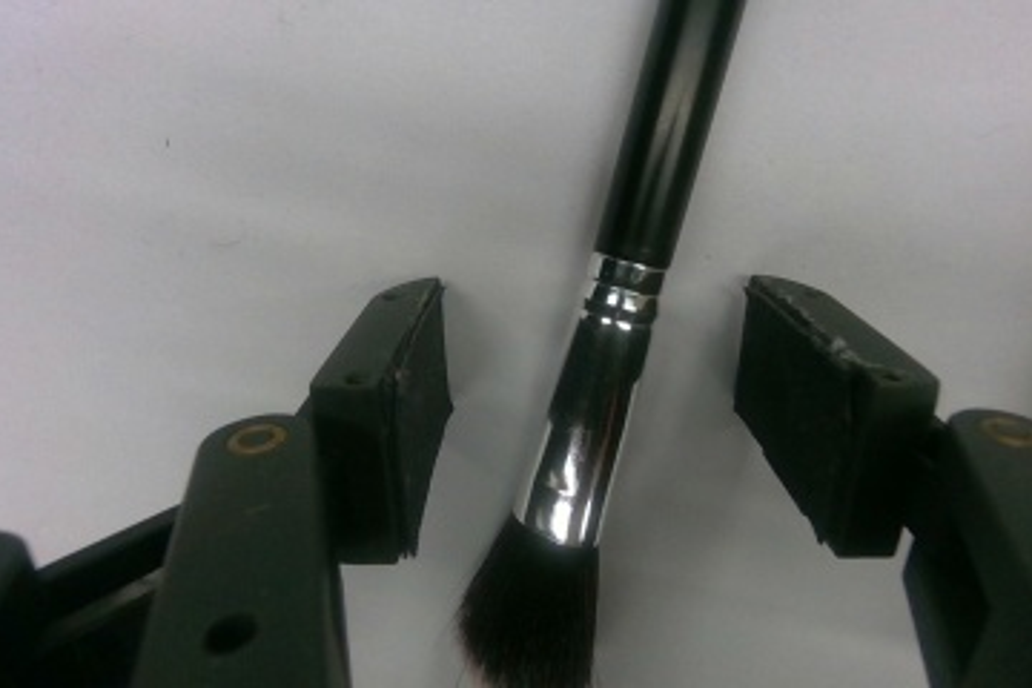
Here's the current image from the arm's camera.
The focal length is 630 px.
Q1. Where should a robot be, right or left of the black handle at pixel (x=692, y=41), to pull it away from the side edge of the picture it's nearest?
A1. left

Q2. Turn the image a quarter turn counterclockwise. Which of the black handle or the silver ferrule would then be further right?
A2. the silver ferrule

